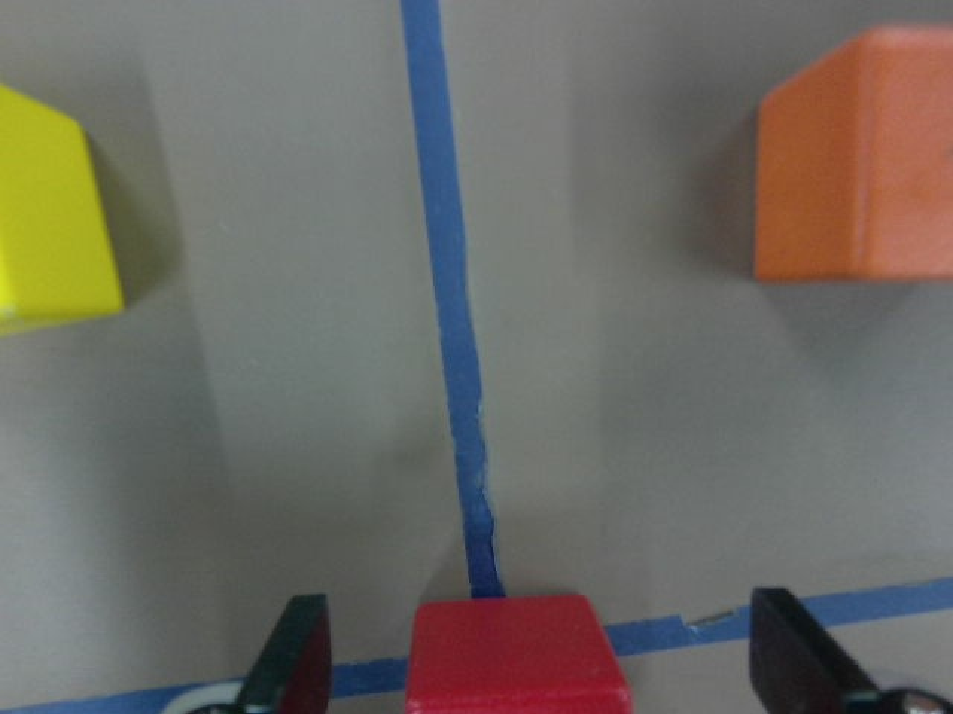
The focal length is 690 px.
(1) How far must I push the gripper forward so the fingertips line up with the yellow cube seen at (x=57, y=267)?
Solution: 0.5 in
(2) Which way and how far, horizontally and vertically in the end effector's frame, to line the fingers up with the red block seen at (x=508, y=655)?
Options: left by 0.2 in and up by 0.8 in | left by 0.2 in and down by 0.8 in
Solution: left by 0.2 in and down by 0.8 in
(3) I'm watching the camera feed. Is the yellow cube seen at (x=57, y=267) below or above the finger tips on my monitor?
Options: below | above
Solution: above
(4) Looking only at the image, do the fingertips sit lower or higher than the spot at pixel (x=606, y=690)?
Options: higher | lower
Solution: higher
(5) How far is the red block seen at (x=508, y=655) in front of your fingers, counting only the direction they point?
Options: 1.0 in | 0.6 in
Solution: 0.6 in
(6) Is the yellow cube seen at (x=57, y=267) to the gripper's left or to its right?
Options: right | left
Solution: left
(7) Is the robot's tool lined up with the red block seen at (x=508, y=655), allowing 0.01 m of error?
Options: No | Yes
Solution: No
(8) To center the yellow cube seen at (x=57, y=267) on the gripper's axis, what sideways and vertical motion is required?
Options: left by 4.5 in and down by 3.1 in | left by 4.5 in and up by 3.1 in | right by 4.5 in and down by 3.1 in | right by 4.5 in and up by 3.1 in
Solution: left by 4.5 in and up by 3.1 in
